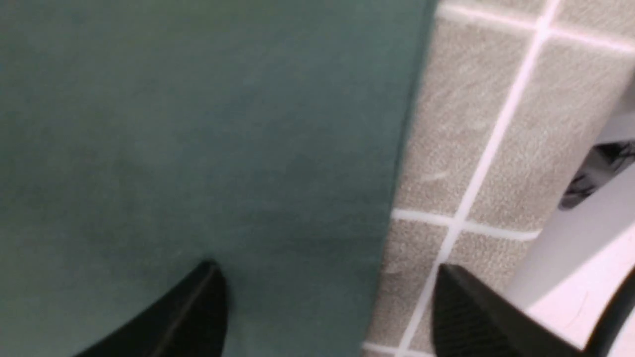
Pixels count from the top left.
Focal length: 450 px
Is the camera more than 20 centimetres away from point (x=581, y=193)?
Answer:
no
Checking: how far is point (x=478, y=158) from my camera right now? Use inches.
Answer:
4.2 inches
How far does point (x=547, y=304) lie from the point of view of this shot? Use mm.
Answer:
147 millimetres
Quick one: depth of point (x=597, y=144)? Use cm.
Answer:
11.9 centimetres
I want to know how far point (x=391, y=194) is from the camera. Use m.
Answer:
0.108 metres
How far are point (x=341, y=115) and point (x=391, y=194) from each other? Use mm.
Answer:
24 millimetres
